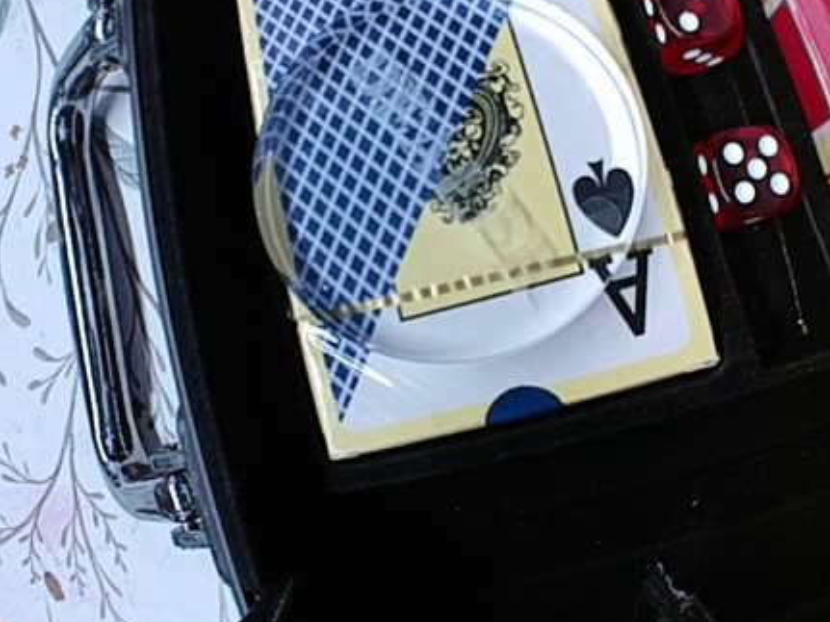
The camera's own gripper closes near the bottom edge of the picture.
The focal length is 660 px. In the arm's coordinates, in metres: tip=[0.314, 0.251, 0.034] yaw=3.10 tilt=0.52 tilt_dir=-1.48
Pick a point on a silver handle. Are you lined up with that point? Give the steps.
Silver handle: at (143, 466)
Going straight down, the gripper lands at: (482, 563)
Error right in the image ~ -0.072 m
Error up in the image ~ 0.016 m
Image right, in the arm's axes = (cos(yaw), sin(yaw)) = (cos(3.10), sin(3.10)) = (-0.999, 0.042)
Image up, in the arm's axes = (-sin(yaw), cos(yaw)) = (-0.042, -0.999)
Move = error right * image right + error up * image up = -0.072 * (-0.999, 0.042) + 0.016 * (-0.042, -0.999) = (0.071, -0.019) m
Goal = tip + move = (0.314, 0.251) + (0.071, -0.019) = (0.385, 0.232) m
Length of the move = sqrt(0.071**2 + (-0.019)**2) = 0.073 m
Lined up (within 0.02 m)? 0.073 >= 0.02, so no
